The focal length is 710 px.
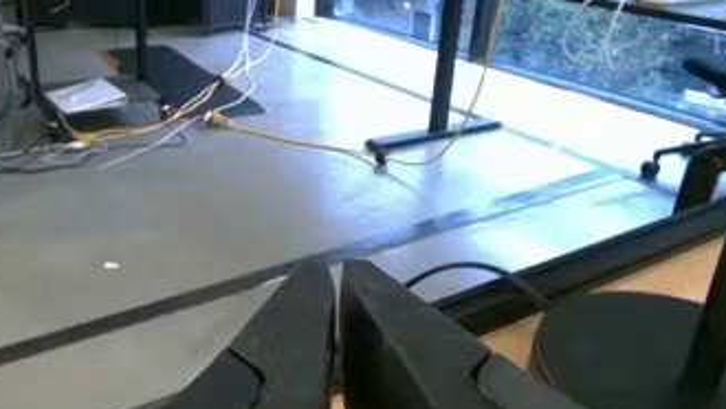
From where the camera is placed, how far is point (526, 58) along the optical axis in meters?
3.911

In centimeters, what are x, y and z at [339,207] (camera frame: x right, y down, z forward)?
(-8.7, 1.0, 248.1)

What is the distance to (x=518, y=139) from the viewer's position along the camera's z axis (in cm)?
321.6

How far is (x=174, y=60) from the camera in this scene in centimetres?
387.6

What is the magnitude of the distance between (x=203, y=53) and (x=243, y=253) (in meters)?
2.277

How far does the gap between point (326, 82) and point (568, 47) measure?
4.024 ft

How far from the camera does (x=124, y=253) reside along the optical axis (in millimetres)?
2062

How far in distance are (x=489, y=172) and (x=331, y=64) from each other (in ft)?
5.130

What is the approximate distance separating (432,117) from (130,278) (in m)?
1.639

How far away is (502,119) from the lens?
345.7 cm

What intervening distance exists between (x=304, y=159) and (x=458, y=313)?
2.437 metres

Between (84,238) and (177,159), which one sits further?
(177,159)

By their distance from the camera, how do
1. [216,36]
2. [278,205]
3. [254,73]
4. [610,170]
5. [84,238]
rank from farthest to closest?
[216,36]
[254,73]
[610,170]
[278,205]
[84,238]

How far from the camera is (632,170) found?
2.986 meters

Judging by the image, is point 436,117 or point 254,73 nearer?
point 436,117

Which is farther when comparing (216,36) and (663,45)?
(216,36)

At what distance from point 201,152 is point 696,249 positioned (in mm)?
2433

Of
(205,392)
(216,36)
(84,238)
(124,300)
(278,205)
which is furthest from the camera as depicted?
(216,36)

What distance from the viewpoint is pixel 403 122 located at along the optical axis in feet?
10.836

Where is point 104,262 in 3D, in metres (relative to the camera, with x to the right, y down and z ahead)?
(-0.757, 0.172, 2.014)

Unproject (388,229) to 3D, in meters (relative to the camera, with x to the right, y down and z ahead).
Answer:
(0.073, 0.080, 2.356)

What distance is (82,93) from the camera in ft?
9.742

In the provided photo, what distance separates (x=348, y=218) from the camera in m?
2.399
